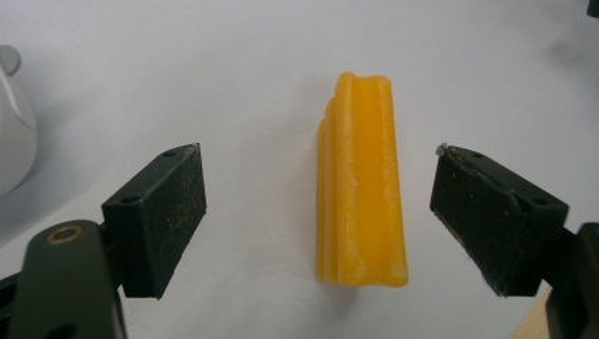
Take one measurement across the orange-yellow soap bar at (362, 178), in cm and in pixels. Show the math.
True span ≈ 10.5 cm
Edge pixels: (362, 78), (362, 284)
Apparent span = 284 − 78 = 206 px
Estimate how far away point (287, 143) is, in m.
0.221
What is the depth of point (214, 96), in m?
0.226
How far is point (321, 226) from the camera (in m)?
0.192
